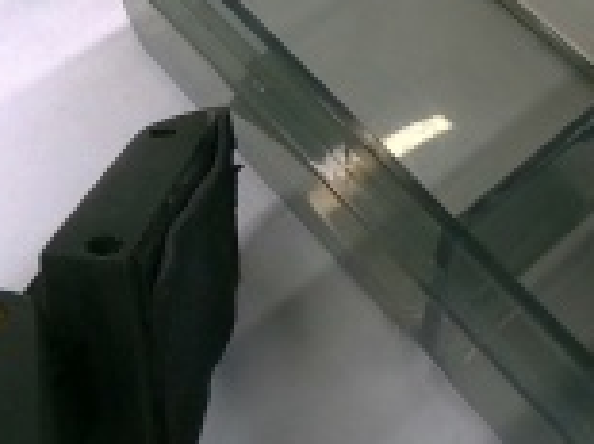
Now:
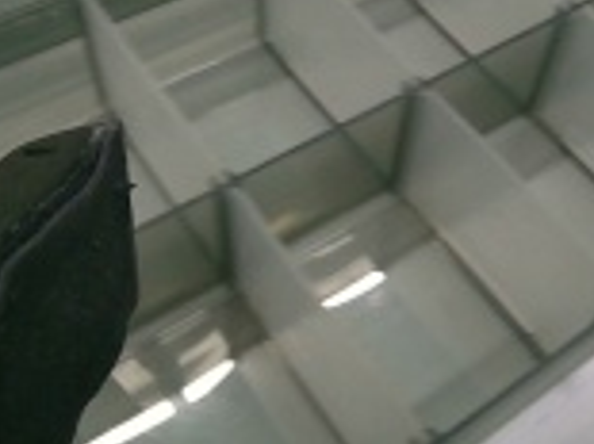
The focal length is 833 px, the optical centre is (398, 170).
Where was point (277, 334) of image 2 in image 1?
out of view
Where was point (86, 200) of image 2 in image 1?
on the gripper
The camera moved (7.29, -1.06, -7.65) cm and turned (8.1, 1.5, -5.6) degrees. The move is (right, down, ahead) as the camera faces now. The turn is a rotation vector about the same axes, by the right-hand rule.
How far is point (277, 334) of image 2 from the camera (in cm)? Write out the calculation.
Match in image 1: out of view, so can't triangulate
Depth by eye ≈ 18.1 cm
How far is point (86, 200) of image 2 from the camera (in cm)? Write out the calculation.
Match in image 1: it moves with the camera, so can't triangulate
Depth by eye ≈ 8.2 cm
